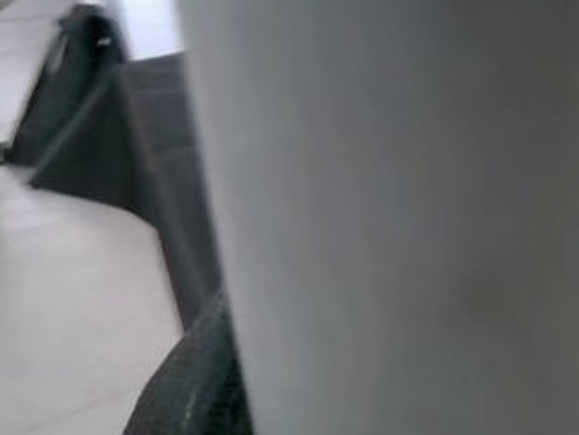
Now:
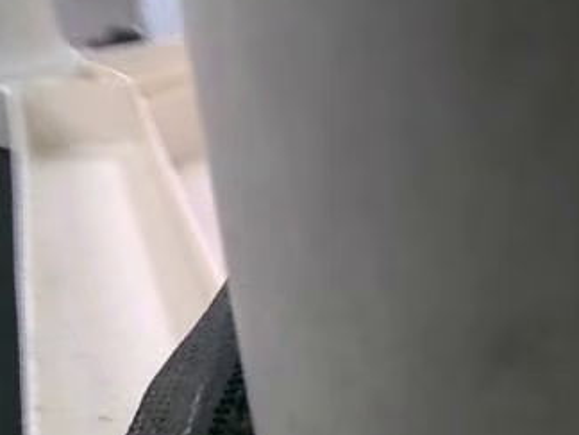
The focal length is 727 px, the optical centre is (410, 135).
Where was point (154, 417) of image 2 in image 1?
on the gripper
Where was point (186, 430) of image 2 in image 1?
on the gripper
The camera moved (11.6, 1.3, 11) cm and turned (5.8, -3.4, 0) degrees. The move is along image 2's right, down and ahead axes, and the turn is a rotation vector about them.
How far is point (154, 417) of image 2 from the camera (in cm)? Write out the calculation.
Match in image 1: it moves with the camera, so can't triangulate
Depth by eye: about 6.4 cm
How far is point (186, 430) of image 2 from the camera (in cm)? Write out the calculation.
Match in image 1: it moves with the camera, so can't triangulate
Depth by eye: about 6.1 cm
